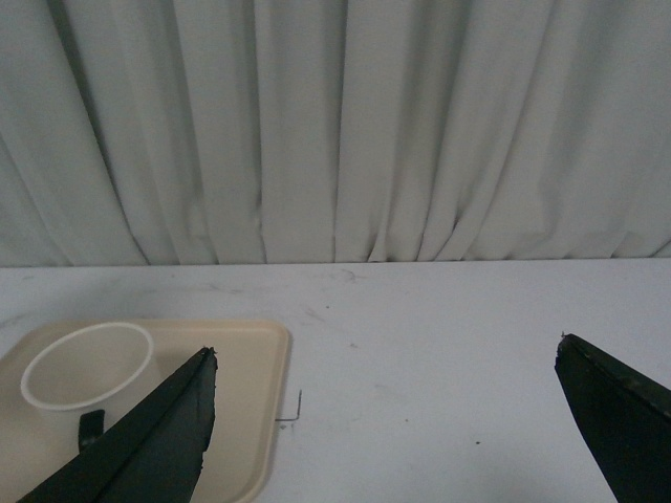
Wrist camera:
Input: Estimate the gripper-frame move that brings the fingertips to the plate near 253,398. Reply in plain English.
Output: 9.3 centimeters left, 26.8 centimeters down and 21.8 centimeters forward, relative to the hand.
